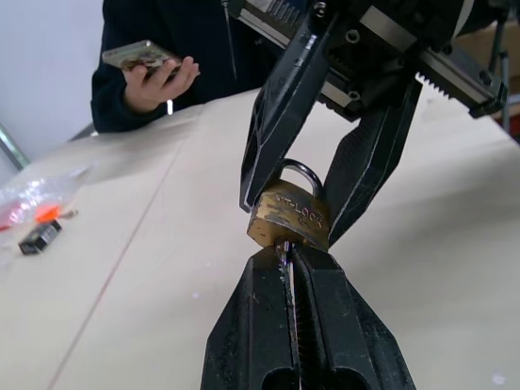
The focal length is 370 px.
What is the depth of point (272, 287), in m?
0.07
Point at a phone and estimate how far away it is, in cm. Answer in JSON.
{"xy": [142, 53], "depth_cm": 50.0}
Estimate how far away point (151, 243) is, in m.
0.38
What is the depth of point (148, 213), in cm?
43.2
